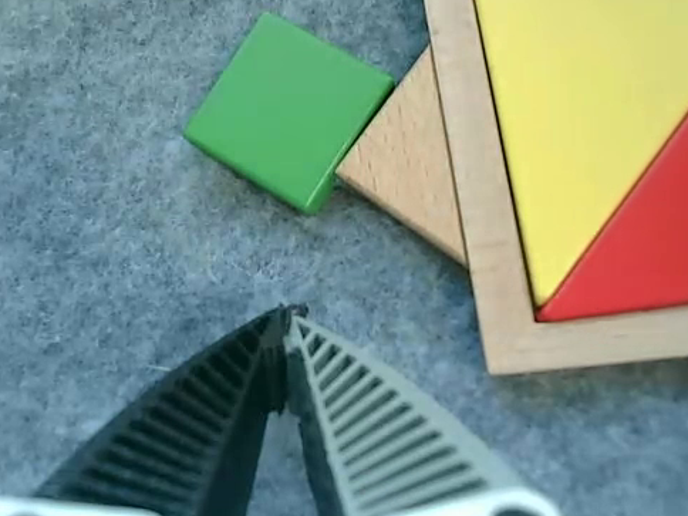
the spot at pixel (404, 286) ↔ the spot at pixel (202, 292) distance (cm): 4.7
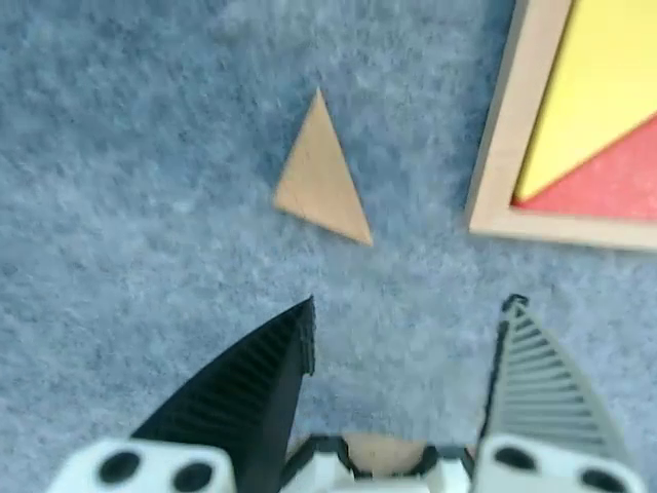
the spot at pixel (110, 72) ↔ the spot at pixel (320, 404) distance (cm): 14.1
